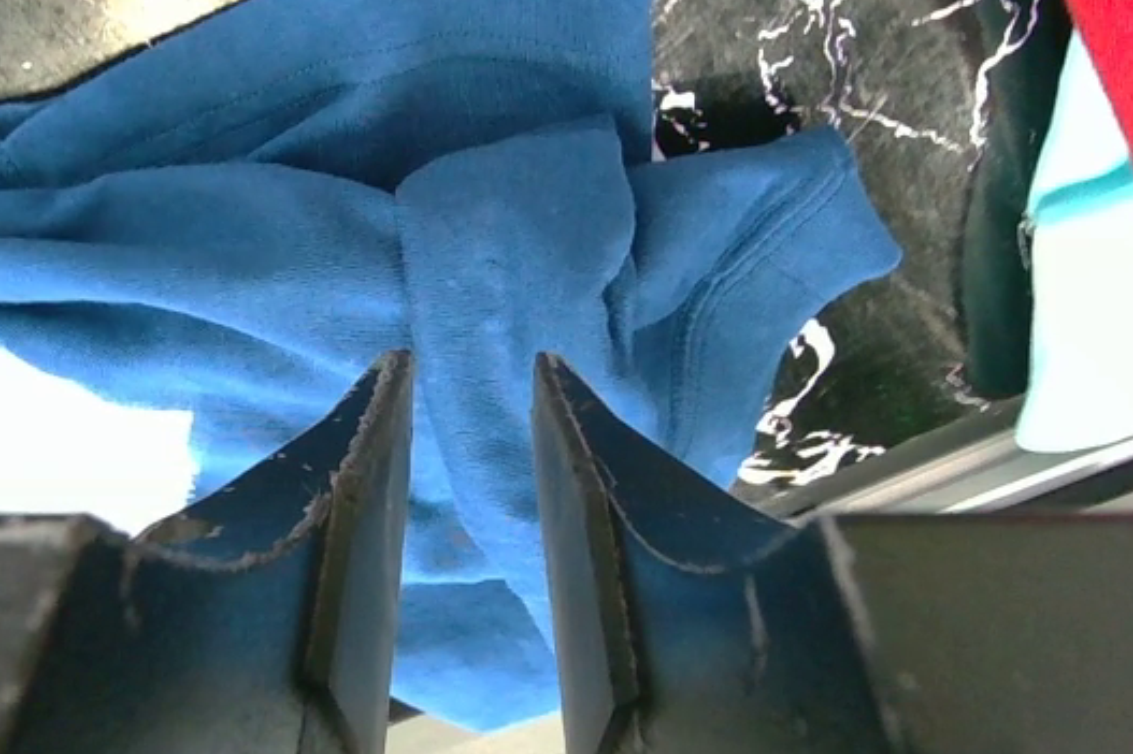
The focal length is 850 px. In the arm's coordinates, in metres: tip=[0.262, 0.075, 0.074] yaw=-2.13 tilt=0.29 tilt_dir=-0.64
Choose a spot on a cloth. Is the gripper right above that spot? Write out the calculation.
Cloth: pixel (392, 153)
Spot straight below the gripper: (467, 306)
Error right in the image ≈ -0.016 m
Error up in the image ≈ 0.016 m
Image right, in the arm's axes = (cos(yaw), sin(yaw)) = (cos(-2.13), sin(-2.13)) = (-0.531, -0.848)
Image up, in the arm's axes = (-sin(yaw), cos(yaw)) = (0.848, -0.531)
Move = error right × image right + error up × image up = -0.016 × (-0.531, -0.848) + 0.016 × (0.848, -0.531) = (0.022, 0.005) m
Goal = tip + move = (0.262, 0.075) + (0.022, 0.005) = (0.284, 0.080) m
Distance to move = √(0.022² + 0.005²) = 0.023 m
Lined up (within 0.02 m)? 0.023 ≥ 0.02, so no
